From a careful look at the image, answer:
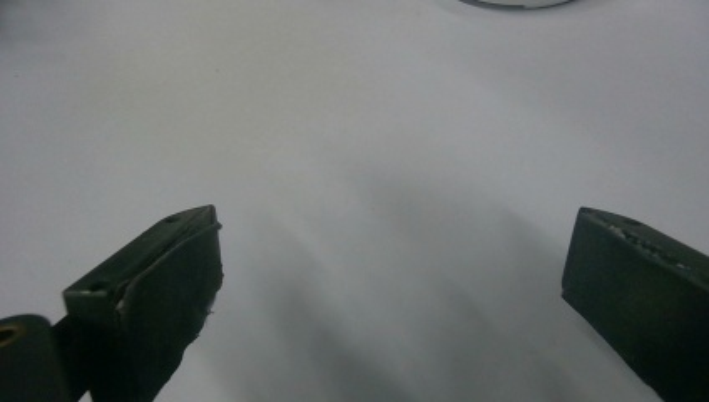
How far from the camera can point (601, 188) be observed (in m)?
0.141

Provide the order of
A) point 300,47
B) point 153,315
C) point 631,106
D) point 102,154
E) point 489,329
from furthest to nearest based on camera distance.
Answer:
point 300,47 → point 102,154 → point 631,106 → point 489,329 → point 153,315

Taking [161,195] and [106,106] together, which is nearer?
[161,195]

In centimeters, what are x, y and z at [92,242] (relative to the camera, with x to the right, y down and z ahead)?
(-11.2, 1.8, 15.5)

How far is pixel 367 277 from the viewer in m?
0.133

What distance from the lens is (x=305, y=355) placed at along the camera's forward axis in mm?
121

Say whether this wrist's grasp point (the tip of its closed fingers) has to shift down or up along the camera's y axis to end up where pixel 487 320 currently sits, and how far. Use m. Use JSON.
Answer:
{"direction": "down", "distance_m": 0.033}

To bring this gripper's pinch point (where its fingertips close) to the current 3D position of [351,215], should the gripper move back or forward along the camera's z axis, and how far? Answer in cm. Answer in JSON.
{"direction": "forward", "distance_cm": 3.5}

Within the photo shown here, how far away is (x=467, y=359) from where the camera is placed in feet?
0.378

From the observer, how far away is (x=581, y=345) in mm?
114

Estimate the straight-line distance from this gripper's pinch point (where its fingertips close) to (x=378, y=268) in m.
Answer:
0.029

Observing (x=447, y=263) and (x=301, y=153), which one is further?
(x=301, y=153)

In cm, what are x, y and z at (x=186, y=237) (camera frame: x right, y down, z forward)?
(-3.5, 0.8, 7.5)

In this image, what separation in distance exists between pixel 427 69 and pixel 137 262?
0.545 ft

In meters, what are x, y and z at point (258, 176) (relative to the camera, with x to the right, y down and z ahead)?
(-0.043, -0.011, 0.164)

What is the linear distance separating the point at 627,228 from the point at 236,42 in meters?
0.218

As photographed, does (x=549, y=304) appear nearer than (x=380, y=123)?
Yes

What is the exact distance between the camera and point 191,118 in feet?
0.621

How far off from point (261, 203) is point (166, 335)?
9.2 centimetres

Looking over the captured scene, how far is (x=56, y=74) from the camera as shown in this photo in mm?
223

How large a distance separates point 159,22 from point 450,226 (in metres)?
0.234

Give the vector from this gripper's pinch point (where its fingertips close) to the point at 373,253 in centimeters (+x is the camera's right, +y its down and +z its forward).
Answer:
(-0.1, 1.4, 2.6)

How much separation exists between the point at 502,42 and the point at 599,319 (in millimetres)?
160

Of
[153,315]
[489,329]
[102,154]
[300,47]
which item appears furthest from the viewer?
[300,47]

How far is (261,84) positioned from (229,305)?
0.120 meters

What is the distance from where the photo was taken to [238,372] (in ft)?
0.398

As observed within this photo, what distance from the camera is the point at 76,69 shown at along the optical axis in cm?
22.4
